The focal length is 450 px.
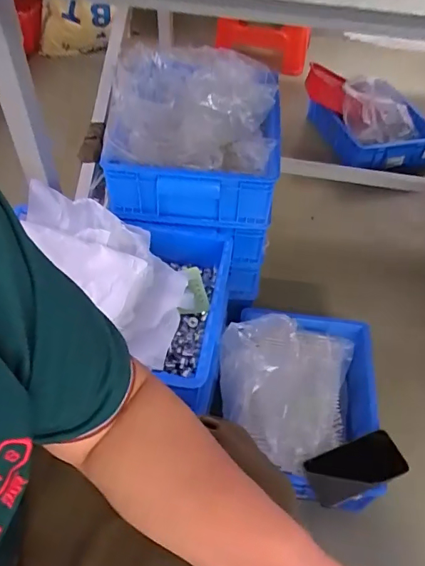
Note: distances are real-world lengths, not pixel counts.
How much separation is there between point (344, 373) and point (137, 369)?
0.59 metres

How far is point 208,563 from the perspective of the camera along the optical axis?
0.30m

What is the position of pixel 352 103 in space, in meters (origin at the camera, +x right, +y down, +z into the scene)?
(0.463, -0.595, 1.480)

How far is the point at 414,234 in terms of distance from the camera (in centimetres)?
135.1

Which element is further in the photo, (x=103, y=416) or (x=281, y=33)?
(x=281, y=33)

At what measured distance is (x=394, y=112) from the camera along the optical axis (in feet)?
4.94

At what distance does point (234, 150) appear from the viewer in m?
0.81

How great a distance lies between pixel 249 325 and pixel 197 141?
0.36m

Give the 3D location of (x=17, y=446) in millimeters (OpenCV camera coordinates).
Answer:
(-111, 93, 255)

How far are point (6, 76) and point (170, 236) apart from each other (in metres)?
0.34

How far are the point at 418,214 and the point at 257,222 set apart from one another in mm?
756

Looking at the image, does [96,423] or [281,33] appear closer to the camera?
[96,423]

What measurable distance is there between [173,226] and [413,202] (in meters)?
0.83

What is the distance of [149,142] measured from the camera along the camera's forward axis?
789 millimetres

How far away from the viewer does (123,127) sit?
0.76 meters

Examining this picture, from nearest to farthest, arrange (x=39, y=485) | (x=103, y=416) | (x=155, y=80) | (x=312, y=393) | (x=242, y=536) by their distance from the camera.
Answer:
(x=242, y=536)
(x=103, y=416)
(x=39, y=485)
(x=312, y=393)
(x=155, y=80)

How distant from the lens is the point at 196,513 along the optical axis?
0.30m

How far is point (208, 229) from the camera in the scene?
810 millimetres

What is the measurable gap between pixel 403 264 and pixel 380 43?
3.445 ft

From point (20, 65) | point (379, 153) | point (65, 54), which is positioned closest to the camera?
point (20, 65)

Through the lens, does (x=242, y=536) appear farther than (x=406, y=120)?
No

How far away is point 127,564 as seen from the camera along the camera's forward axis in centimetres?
38.0

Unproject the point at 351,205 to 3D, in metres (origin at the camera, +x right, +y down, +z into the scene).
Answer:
(0.425, -0.237, 1.372)
